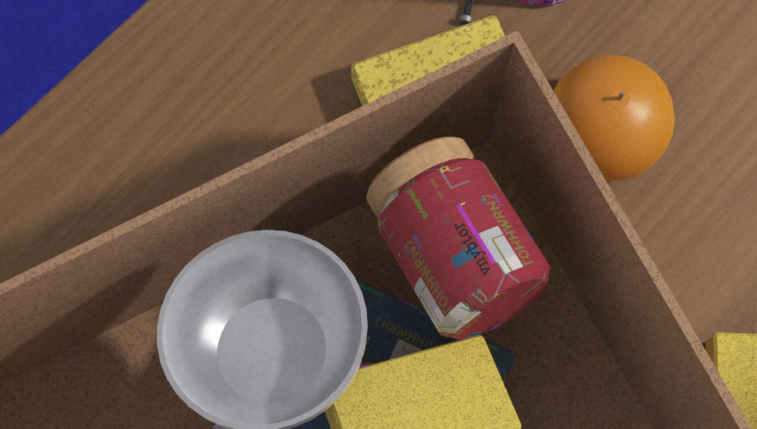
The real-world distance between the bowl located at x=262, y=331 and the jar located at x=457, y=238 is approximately 0.12 m.
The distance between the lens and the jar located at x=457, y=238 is 0.78 m.
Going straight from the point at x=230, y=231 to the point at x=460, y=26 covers 0.23 m.
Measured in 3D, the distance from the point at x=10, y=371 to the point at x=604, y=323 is 0.37 m.
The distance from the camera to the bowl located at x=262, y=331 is 0.81 m.
